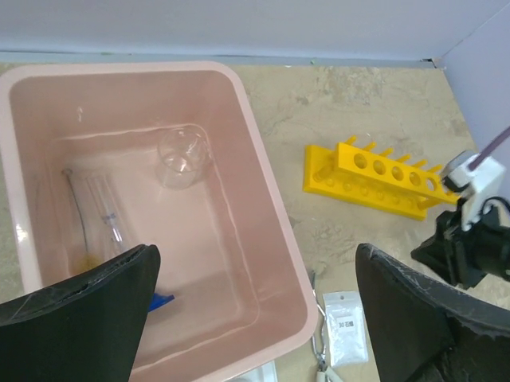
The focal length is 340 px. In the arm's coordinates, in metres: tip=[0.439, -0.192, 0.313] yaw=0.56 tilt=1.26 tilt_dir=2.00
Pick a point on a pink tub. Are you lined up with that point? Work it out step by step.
Pink tub: at (84, 115)
Where the gripper would land if lowered straight down: (170, 305)
Gap right in the picture: about -0.118 m
Gap up in the picture: about 0.173 m
Picture right, in the arm's axes = (cos(yaw), sin(yaw)) = (cos(0.56), sin(0.56)) = (0.847, 0.531)
Picture up, in the arm's axes = (-sin(yaw), cos(yaw)) = (-0.531, 0.847)
Move = gap right * picture right + gap up * picture up = -0.118 * (0.847, 0.531) + 0.173 * (-0.531, 0.847) = (-0.192, 0.084) m
New position = tip + move = (0.439, -0.192) + (-0.192, 0.084) = (0.247, -0.108) m
Length of the move = sqrt((-0.192)^2 + 0.084^2) = 0.210 m
Lined up (within 0.02 m)? 0.210 >= 0.02, so no
